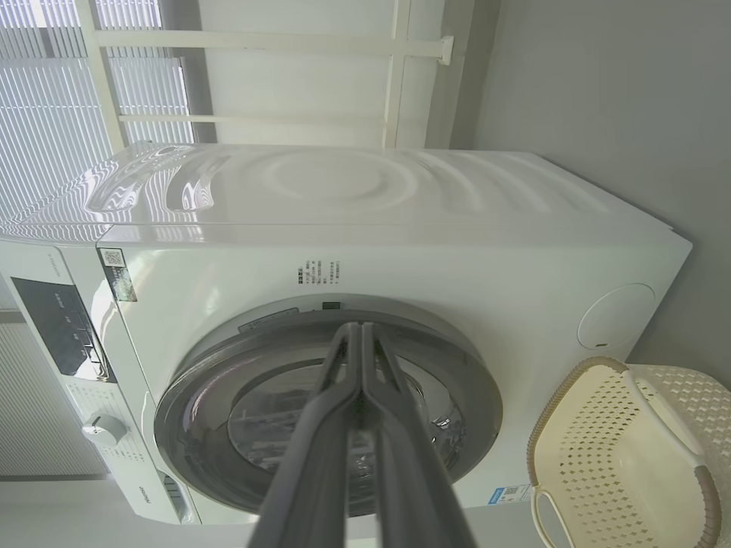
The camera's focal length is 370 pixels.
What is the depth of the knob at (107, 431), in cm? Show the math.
Physical span ~ 5.3 cm
Edge pixels: (87, 421), (120, 438)
Span in pixels = sqrt((120 - 87)**2 + (438 - 421)**2) = 37 px
Distance = focal length * physical span / span in pixels = 370 * 5.3 / 37 = 53.0 cm
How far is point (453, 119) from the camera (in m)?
1.092
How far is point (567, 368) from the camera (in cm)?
51.0
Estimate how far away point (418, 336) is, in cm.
41.6
